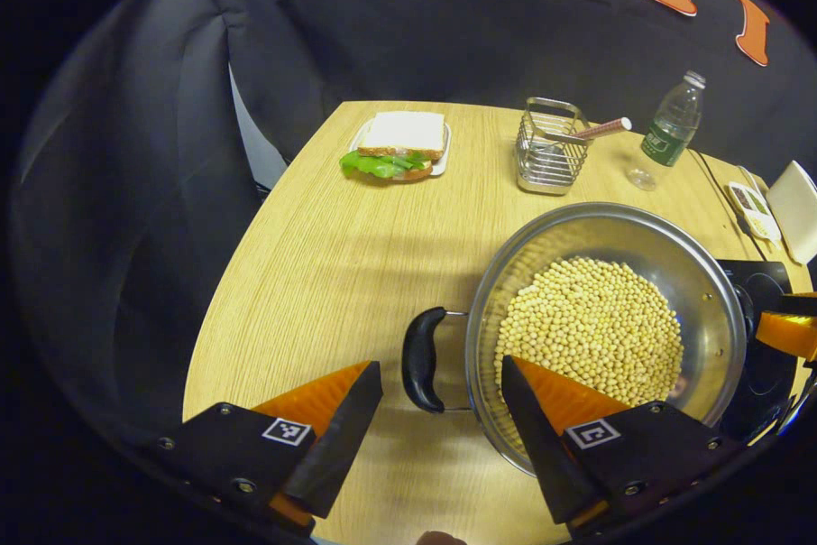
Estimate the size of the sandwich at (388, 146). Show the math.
True size ≈ 10.8 cm
Opposite edges: (357, 146), (444, 146)
Size in the image = 444 − 357 = 87 px
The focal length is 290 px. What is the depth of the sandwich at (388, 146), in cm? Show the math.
Distance from the camera = focal length × true size / size in the image = 290 × 10.8 / 87 = 36.0 cm
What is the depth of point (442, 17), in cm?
37.3
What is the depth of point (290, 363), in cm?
21.5
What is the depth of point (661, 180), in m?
0.35
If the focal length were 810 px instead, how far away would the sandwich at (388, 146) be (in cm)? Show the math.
Distance from the camera = focal length × true size / size in the image = 810 × 10.8 / 87 = 100.6 cm
